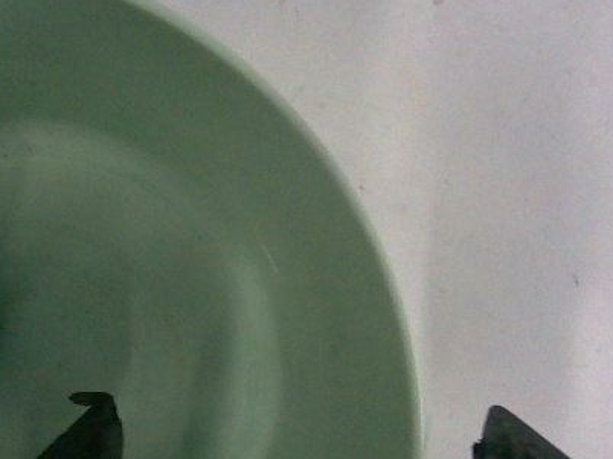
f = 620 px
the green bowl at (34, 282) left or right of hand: Left
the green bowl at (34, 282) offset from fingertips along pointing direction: 2.7 cm
